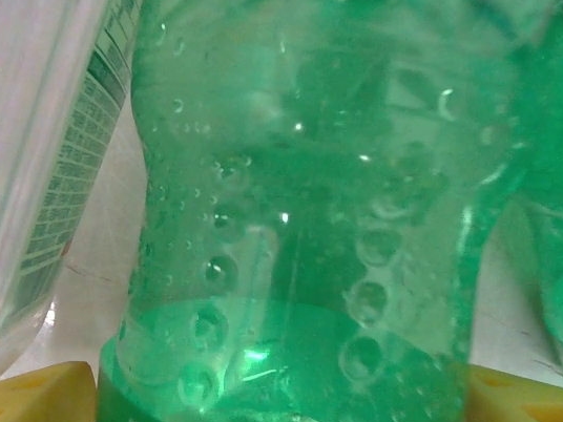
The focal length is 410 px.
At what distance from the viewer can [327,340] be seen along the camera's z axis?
64 millimetres

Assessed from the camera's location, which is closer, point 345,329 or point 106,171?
point 345,329

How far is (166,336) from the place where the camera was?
0.206 feet

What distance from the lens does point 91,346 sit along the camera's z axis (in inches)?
3.93

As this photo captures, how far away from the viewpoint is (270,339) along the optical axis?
0.063m

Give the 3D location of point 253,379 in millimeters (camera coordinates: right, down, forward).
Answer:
(-4, 25, 60)

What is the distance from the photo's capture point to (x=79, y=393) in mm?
82

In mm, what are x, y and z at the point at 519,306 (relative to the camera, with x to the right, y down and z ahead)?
(66, 26, 116)

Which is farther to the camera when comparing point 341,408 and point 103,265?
point 103,265

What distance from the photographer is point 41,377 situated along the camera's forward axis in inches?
3.00

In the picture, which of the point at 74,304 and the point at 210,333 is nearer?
the point at 210,333

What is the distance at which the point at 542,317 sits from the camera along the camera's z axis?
4.62 inches

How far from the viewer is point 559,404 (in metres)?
0.071

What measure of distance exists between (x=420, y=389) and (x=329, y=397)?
1.5 cm
